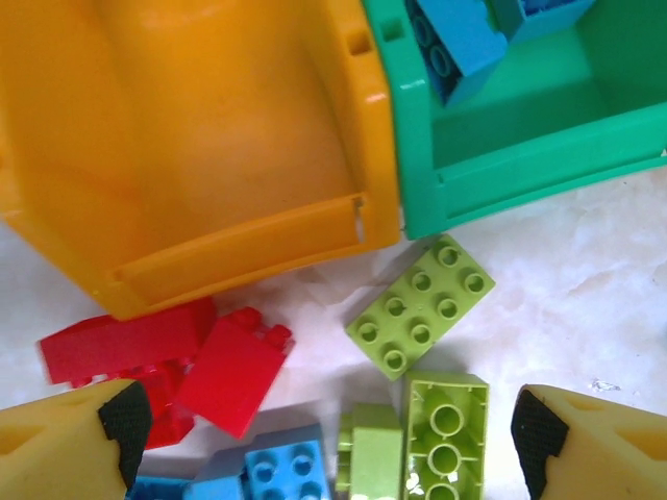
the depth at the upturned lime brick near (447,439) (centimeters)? 16.8 centimeters
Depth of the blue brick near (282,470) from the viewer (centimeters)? 17.0 centimeters
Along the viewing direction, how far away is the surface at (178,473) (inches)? 7.5 inches
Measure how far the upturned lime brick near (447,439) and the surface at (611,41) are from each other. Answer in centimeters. 18.1 centimeters
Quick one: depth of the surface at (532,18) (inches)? 6.6 inches
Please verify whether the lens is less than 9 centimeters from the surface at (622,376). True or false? false
